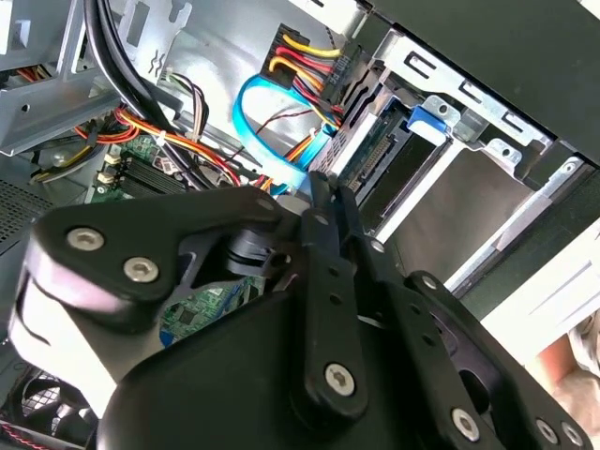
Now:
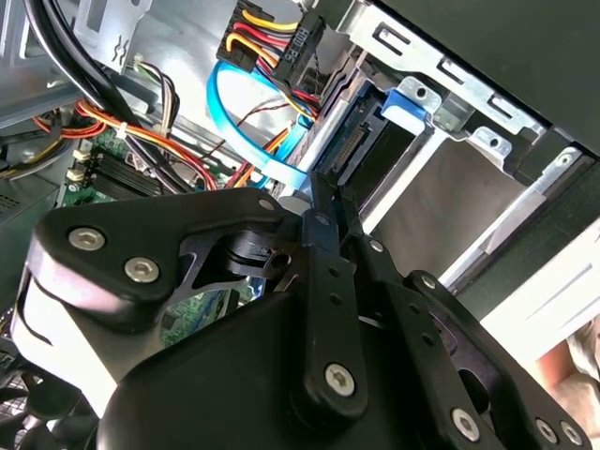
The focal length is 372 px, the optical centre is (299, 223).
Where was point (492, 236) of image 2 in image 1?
[503, 235]
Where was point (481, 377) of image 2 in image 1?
on the gripper
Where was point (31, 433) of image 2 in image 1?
[64, 421]
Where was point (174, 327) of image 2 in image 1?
[193, 322]
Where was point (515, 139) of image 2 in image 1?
[525, 149]
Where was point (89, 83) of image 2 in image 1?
[132, 95]
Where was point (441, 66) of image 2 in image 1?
[462, 87]
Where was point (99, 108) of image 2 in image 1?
[141, 118]
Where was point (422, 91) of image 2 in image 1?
[444, 108]
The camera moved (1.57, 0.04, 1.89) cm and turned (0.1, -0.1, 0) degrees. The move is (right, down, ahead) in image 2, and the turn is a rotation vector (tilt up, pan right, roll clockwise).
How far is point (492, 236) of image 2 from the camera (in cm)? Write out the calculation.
In image 1: (503, 235)
Lens distortion: small
Corrected for the turn = (503, 235) rotated by (-0.1, 0.1, 0) degrees = (504, 236)
Parallax in x = 504 - 492 = 12 px
Pixels from centre = 504 - 299 = 205 px
Depth = (focal length · move right - pixels from centre · move ahead) / parallax = (372 · 1.57 - 205 · 1.89) / 12 = (584.04 - 387.45) / 12 = 196.59 / 12 = 16.4 cm
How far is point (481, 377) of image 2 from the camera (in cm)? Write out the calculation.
In image 1: it moves with the camera, so can't triangulate
Depth ≈ 9.5 cm
